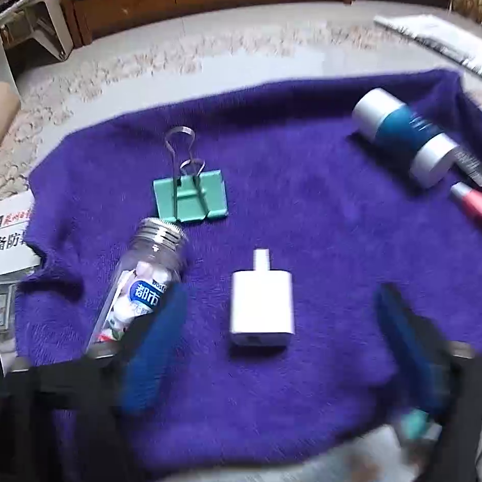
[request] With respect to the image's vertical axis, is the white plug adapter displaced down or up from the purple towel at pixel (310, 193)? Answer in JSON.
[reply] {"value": "down"}
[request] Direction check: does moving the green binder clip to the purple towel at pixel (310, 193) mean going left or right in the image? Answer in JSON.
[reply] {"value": "right"}
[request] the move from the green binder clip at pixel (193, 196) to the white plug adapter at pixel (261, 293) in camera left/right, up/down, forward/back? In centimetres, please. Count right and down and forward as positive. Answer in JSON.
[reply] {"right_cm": 4.3, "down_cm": 4.3, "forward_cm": -4.9}
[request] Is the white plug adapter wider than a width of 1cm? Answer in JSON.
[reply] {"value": true}
